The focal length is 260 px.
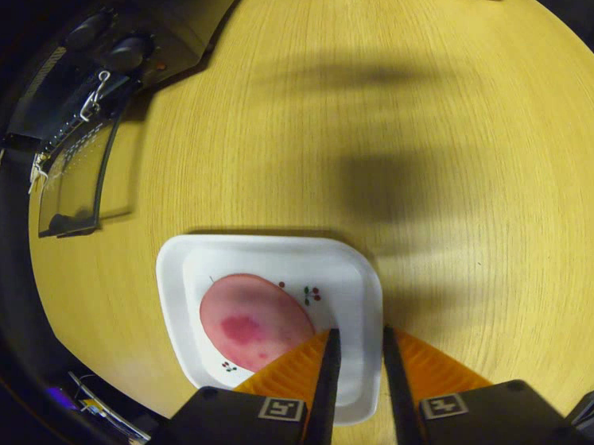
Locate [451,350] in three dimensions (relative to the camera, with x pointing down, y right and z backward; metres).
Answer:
(0.097, 0.094, -0.127)

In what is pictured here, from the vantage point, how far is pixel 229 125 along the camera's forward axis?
7.30 inches

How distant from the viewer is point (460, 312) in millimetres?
127

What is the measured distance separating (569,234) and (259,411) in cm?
21.2

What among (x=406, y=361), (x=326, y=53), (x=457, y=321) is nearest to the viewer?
(x=406, y=361)

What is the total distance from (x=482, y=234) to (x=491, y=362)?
0.353ft

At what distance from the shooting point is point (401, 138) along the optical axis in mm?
145

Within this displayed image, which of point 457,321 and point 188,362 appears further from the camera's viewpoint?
point 188,362

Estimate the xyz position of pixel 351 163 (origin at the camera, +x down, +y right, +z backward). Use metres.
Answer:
(-0.042, 0.032, -0.154)

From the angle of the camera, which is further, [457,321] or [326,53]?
[326,53]

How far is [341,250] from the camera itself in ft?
0.455

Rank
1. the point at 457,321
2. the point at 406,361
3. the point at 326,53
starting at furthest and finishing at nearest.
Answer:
the point at 326,53 > the point at 457,321 > the point at 406,361

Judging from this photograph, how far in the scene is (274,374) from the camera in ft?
0.327

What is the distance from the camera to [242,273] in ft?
0.557

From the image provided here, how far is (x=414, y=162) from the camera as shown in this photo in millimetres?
141

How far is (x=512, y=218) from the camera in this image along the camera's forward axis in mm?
119

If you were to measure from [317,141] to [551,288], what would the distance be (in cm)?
19.9

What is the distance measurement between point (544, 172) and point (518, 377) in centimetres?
17.9

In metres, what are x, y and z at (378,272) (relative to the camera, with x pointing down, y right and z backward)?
(0.034, 0.047, -0.145)

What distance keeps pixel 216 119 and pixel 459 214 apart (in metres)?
0.195

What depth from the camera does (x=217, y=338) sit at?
0.566ft
